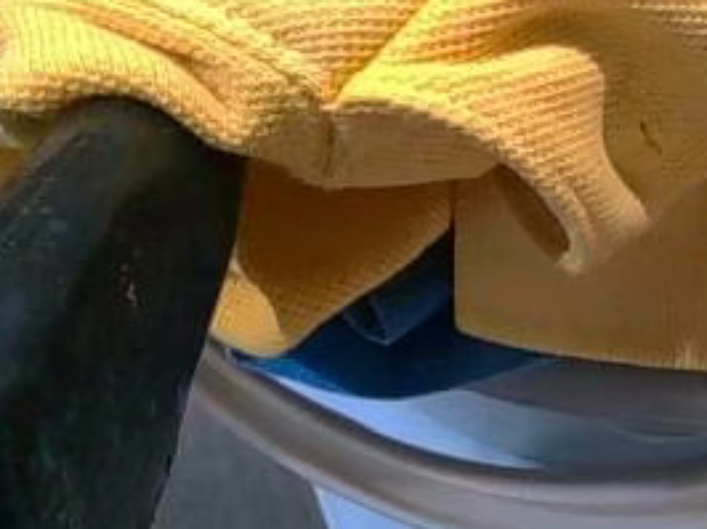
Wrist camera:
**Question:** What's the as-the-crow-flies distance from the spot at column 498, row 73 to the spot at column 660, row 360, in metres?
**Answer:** 0.069 metres

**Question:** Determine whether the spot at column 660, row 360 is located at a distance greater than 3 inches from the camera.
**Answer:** Yes

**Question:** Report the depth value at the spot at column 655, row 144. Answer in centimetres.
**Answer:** 10.0 centimetres

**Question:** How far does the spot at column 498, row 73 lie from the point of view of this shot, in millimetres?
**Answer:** 87 millimetres

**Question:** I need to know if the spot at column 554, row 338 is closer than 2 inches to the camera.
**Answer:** No

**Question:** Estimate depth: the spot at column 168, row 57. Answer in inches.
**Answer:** 3.2 inches

